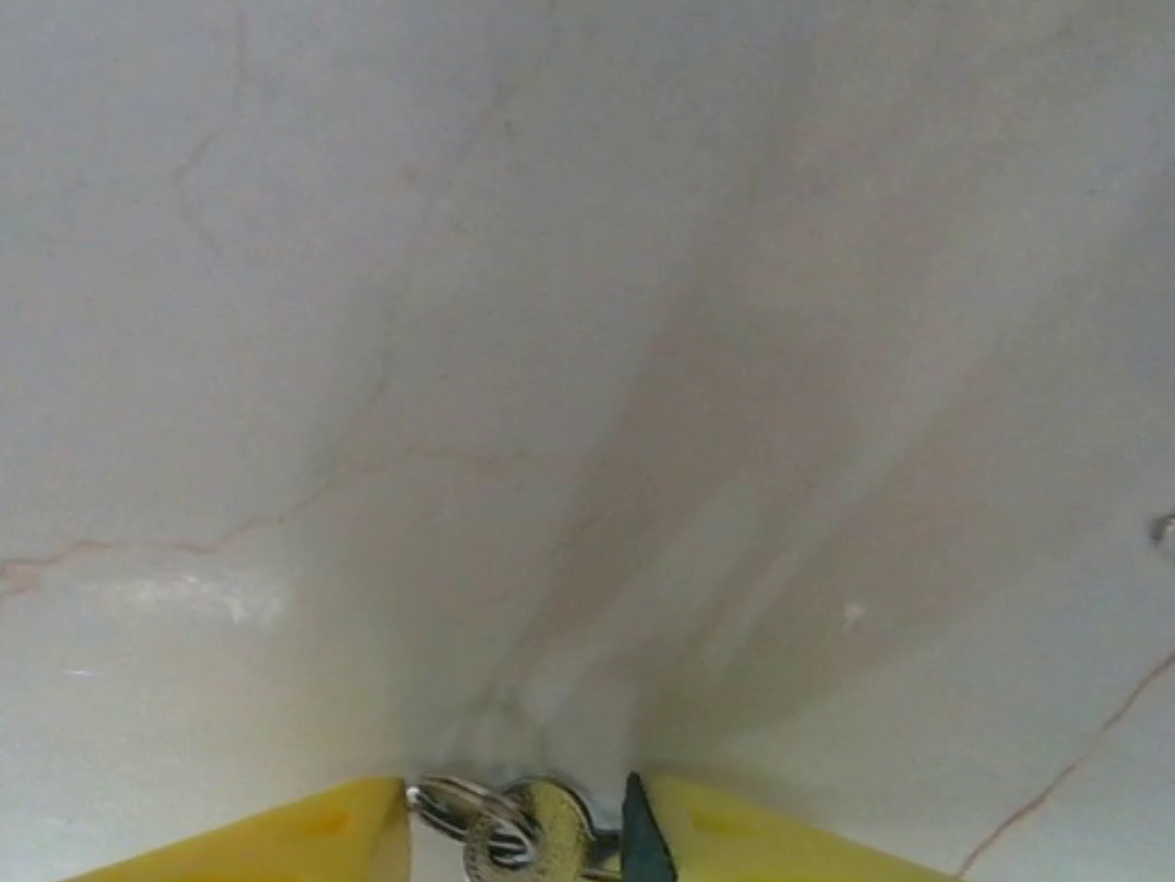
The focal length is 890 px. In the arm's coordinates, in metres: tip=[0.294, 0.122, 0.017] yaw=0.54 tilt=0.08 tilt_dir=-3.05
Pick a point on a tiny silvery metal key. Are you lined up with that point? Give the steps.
Tiny silvery metal key: pixel (536, 846)
Spot straight below the gripper: (522, 805)
Offset right in the picture ≈ 0.002 m
Offset up in the picture ≈ -0.006 m
Picture right, in the arm's axes = (cos(yaw), sin(yaw)) = (cos(0.54), sin(0.54)) = (0.858, 0.514)
Picture up, in the arm's axes = (-sin(yaw), cos(yaw)) = (-0.514, 0.858)
Move = offset right × picture right + offset up × picture up = 0.002 × (0.858, 0.514) + (-0.006) × (-0.514, 0.858) = (0.005, -0.004) m
Target = tip + move = (0.294, 0.122) + (0.005, -0.004) = (0.299, 0.118) m
Distance to move = √(0.005² + (-0.004)²) = 0.006 m
Lined up (within 0.02 m)? 0.006 < 0.02, so yes
